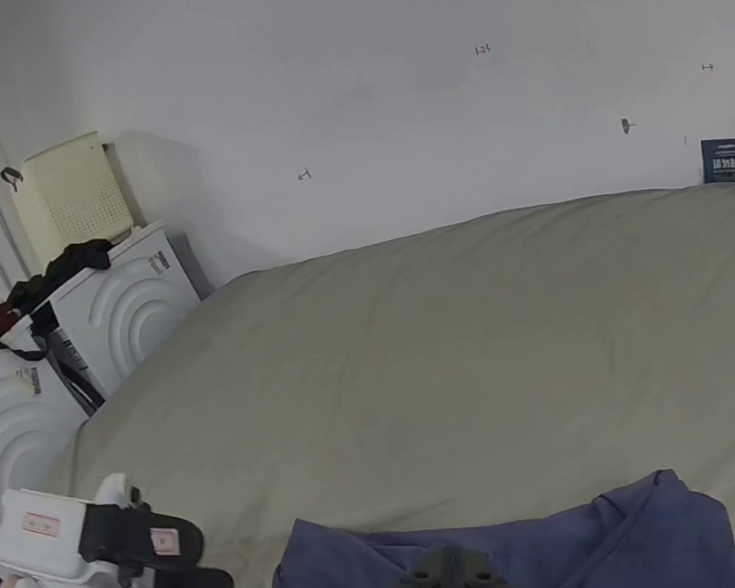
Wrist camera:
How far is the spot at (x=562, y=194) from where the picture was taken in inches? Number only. 42.7
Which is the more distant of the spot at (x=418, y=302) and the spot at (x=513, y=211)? spot at (x=513, y=211)
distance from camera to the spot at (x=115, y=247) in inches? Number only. 50.6
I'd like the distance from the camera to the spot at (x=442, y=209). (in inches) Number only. 48.6
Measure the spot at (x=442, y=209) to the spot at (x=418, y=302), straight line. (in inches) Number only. 22.5
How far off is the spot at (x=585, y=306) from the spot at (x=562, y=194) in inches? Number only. 26.6
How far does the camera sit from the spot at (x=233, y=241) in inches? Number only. 61.8
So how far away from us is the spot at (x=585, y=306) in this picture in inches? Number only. 21.1
